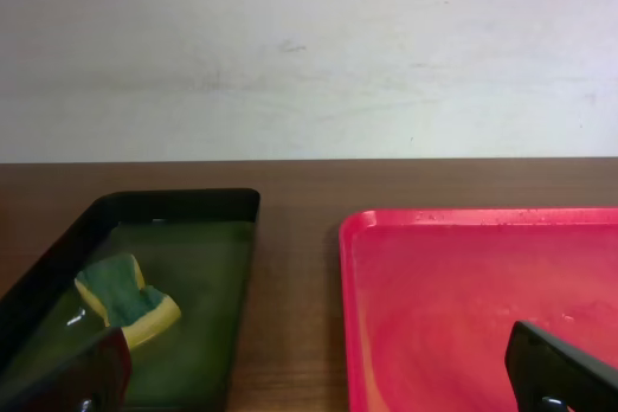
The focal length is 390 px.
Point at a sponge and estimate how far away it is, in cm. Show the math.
Position in the image: (134, 307)
Edge pixels: (103, 318), (143, 282)
Size in pixels = √((143 - 103)² + (318 - 282)²) = 54 px
Real size ≈ 4.2 cm
Distance = focal length · real size / size in pixels = 390 · 4.2 / 54 = 30.3 cm
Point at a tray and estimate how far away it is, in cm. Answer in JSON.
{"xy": [586, 271], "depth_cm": 37.5}
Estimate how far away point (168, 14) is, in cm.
51.4
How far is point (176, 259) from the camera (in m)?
0.39
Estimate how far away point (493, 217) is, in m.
0.45
